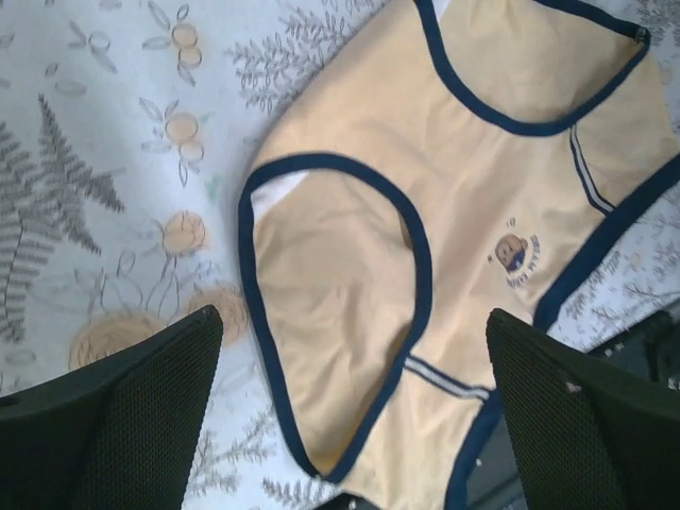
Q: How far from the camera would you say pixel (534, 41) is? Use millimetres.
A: 250 mm
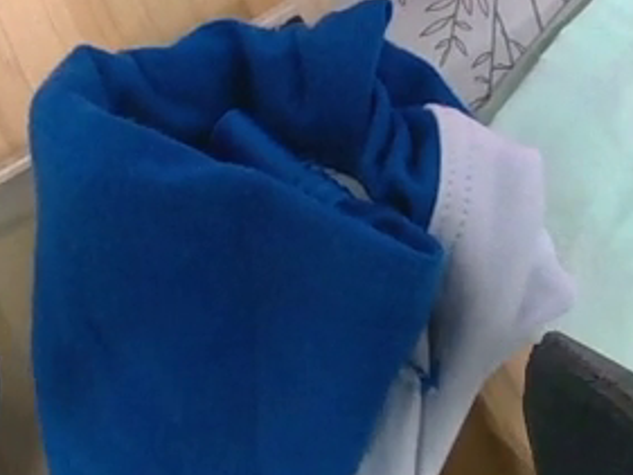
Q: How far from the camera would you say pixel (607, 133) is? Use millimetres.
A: 223 mm
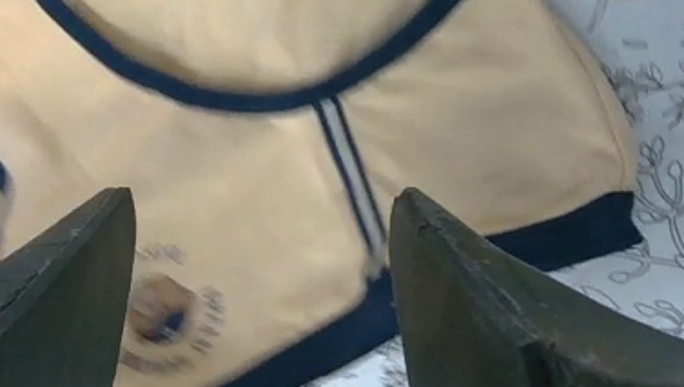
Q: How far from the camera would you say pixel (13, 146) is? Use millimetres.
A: 319 mm
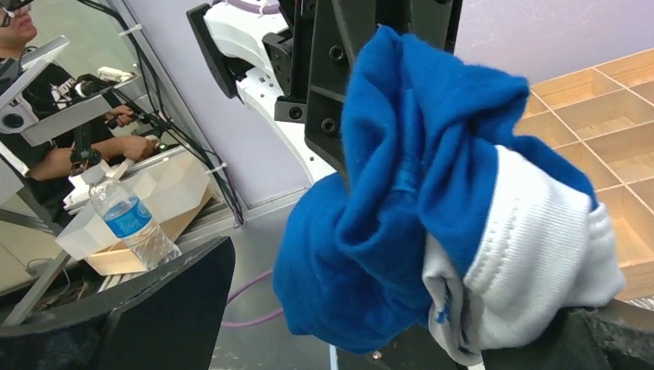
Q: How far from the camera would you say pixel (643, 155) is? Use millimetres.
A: 510 mm
